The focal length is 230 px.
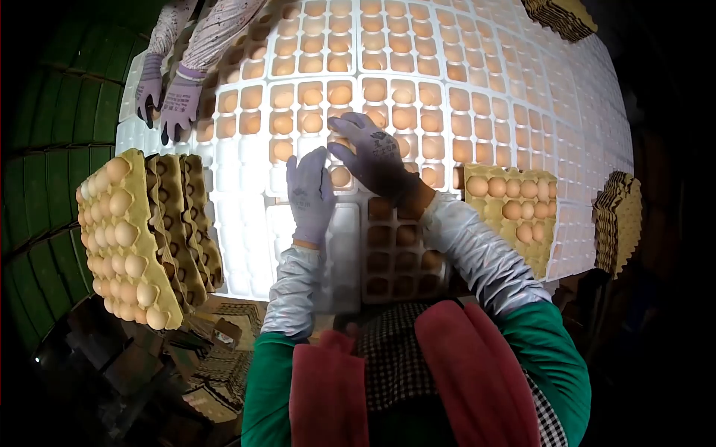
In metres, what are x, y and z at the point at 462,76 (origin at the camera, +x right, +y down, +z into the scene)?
(0.252, -0.316, 0.384)

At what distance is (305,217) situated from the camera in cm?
39.0

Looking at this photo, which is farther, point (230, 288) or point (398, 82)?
point (230, 288)

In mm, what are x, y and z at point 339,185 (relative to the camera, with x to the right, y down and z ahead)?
(-17, -69, 459)

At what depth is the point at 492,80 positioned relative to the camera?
381 millimetres

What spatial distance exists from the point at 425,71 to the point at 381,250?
1.290 ft

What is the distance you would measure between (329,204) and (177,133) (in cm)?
35.5

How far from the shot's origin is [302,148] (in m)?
0.418

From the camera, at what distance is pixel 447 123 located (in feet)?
1.321

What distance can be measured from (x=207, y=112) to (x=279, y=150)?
8.52 inches

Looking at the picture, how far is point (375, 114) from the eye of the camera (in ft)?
1.436

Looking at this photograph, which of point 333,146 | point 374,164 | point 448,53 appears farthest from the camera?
point 448,53

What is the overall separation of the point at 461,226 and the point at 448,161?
0.667 feet

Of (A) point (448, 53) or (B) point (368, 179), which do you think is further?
(A) point (448, 53)

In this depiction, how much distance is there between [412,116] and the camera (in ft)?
1.437

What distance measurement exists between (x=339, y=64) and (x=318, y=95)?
0.083m

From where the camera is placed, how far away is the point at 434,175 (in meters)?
0.473

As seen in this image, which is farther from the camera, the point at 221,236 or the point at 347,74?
the point at 221,236

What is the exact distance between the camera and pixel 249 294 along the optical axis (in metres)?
0.473

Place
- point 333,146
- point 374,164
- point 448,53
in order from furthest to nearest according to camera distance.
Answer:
point 448,53, point 333,146, point 374,164

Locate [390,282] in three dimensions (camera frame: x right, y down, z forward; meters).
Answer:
(0.091, 0.136, 0.478)

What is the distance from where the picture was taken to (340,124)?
1.042 feet

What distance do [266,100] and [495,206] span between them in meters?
0.520
